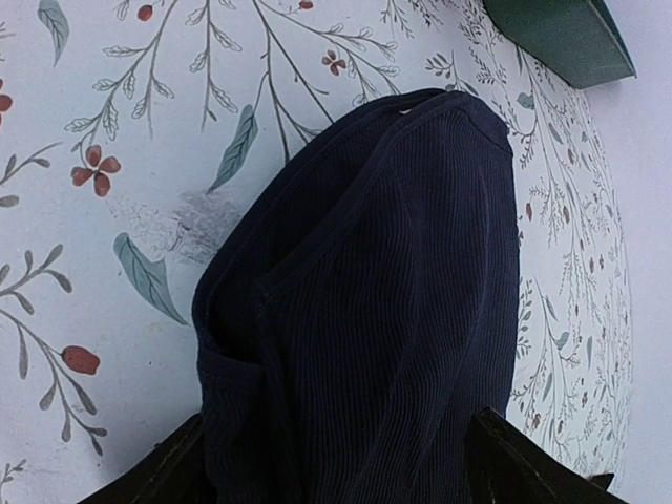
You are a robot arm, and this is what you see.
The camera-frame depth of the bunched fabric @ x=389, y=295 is 4.6 inches.
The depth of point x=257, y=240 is 4.3 inches.
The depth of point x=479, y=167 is 6.3 inches.
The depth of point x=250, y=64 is 4.6 inches.
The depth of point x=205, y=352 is 3.5 inches.
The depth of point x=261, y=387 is 3.6 inches.
